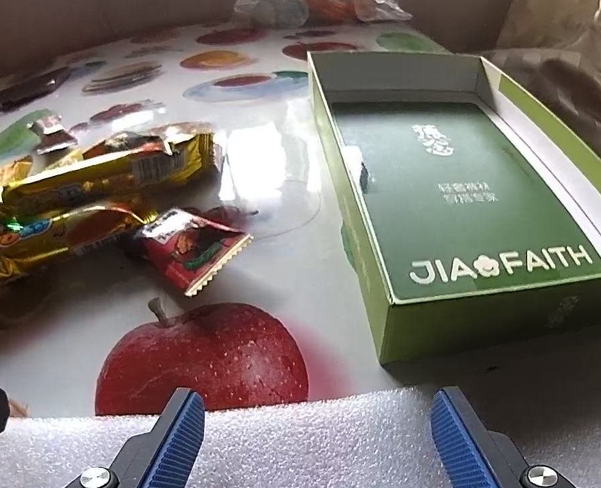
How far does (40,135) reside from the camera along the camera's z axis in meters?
0.288

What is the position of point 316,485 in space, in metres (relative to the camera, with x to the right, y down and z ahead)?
(0.004, 0.072, 0.109)

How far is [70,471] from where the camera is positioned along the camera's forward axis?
11.2 centimetres

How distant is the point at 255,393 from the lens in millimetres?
139

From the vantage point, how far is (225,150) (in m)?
0.261

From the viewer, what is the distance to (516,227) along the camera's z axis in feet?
0.637

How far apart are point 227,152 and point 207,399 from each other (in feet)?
0.550

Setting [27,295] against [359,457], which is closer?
[359,457]

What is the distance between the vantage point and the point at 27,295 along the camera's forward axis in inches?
7.00

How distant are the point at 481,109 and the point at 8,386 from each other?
1.167 feet

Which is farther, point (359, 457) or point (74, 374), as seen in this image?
point (74, 374)

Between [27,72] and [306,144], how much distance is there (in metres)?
0.566

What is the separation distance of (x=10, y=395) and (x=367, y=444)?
0.148 m

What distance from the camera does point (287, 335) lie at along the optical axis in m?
0.157

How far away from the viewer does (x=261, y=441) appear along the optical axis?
0.399 feet

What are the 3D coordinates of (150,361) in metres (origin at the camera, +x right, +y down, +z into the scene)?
(-0.060, 0.045, 0.150)

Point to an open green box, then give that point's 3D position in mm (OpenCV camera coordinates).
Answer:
[478, 199], at (97, -26, 211)

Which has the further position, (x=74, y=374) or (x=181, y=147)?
(x=181, y=147)
